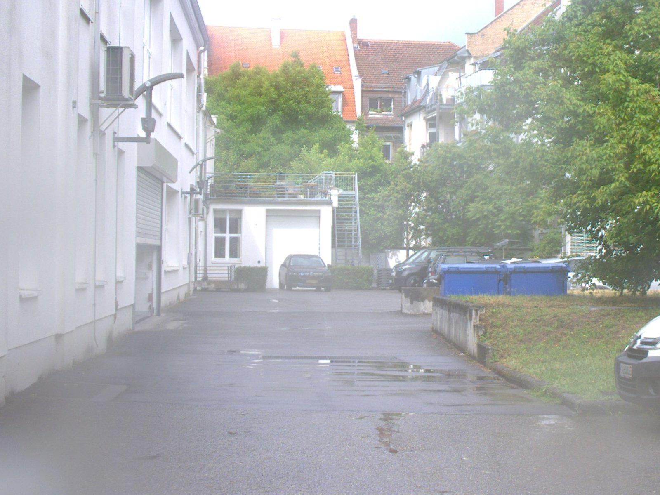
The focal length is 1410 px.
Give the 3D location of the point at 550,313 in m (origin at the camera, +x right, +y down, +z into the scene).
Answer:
(3.37, 1.00, 21.60)

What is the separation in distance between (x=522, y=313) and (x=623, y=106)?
3758 mm

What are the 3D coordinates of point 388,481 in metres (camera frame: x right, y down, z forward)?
(0.38, 1.51, 9.16)

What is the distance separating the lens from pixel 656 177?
20141 mm

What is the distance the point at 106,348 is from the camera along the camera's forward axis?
810 inches

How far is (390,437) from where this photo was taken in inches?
448

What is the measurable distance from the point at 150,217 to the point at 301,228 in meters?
36.6

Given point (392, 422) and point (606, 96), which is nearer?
point (392, 422)

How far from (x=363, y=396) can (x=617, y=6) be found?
402 inches

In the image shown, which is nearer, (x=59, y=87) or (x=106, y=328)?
(x=59, y=87)

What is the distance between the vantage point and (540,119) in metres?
24.0

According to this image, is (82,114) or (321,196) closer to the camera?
(82,114)

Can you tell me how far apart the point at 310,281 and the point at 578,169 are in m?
34.4

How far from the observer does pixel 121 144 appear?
22.1m

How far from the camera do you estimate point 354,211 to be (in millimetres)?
74494

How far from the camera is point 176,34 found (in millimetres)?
33375

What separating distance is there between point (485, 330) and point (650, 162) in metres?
3.92

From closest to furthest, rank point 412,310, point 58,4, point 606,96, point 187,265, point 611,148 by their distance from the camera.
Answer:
point 58,4
point 611,148
point 606,96
point 412,310
point 187,265

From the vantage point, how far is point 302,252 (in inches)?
2531

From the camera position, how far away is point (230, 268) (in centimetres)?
6348

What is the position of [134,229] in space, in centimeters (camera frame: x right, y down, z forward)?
(-354, -32, 2559)

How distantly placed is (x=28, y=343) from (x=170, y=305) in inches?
768

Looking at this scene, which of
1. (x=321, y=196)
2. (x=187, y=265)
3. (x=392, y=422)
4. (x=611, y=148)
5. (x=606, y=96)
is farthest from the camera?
(x=321, y=196)
